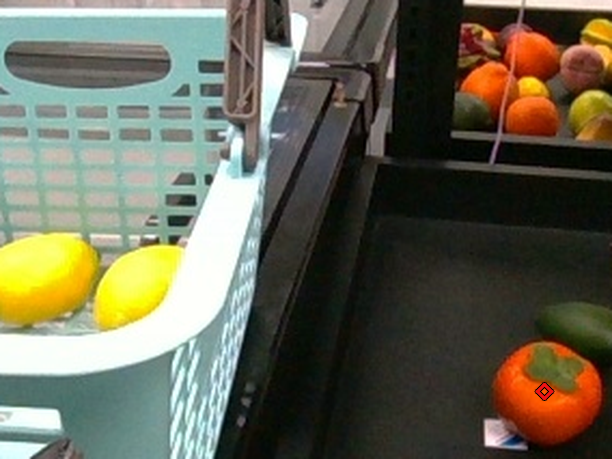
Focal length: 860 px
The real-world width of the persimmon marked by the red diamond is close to 8 centimeters.
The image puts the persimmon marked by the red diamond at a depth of 68 centimeters.
